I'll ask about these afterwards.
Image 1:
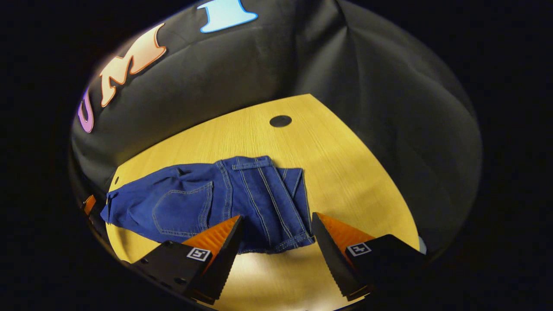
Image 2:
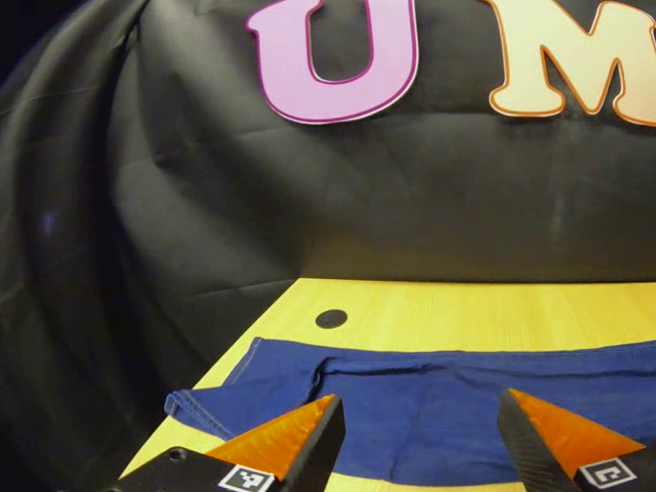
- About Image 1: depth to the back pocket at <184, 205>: 18.2 cm
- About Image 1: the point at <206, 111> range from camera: 39.9 cm
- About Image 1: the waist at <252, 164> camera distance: 21.7 cm
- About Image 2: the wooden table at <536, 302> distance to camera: 44.2 cm
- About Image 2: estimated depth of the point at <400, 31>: 36.4 cm
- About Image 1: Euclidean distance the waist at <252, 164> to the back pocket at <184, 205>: 14.6 cm
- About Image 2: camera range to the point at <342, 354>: 43.3 cm
